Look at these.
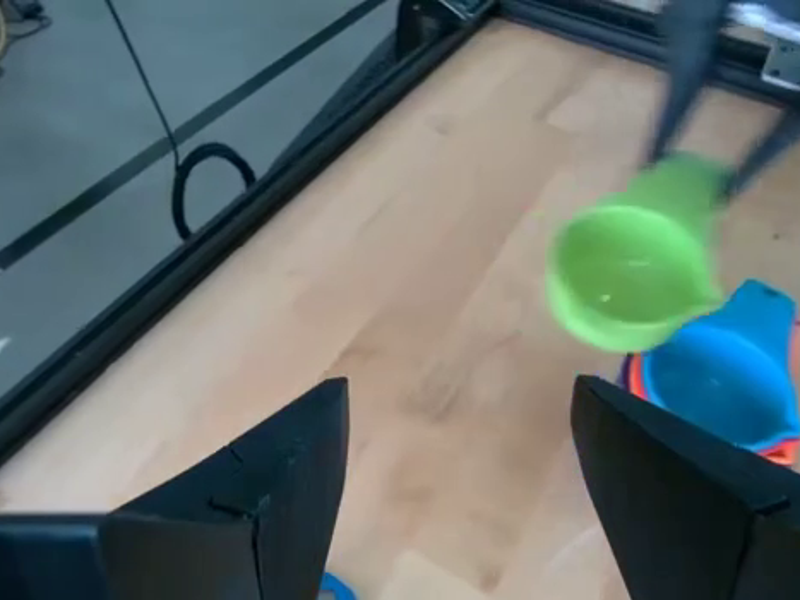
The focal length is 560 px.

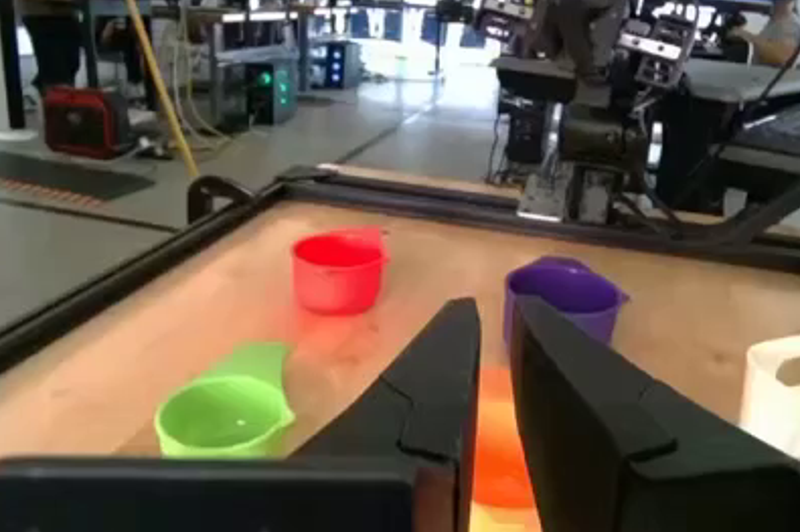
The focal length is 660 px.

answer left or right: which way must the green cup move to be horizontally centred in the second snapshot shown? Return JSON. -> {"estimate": "right"}
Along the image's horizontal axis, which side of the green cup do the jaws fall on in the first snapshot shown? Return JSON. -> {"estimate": "left"}
